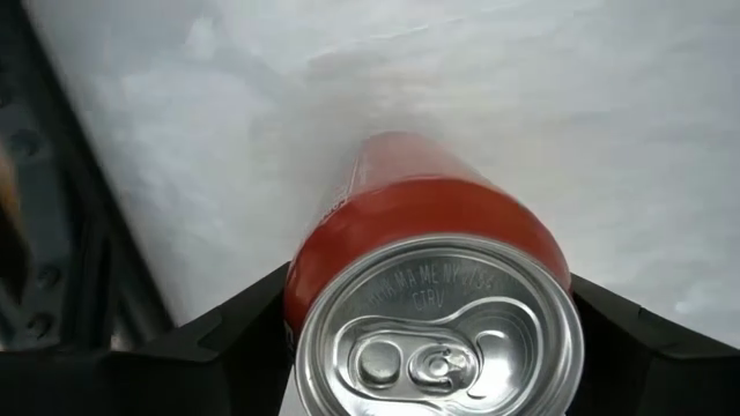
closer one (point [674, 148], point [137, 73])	point [137, 73]
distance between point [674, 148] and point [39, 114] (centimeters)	31.0
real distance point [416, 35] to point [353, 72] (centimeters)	3.4
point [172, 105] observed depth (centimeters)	17.7
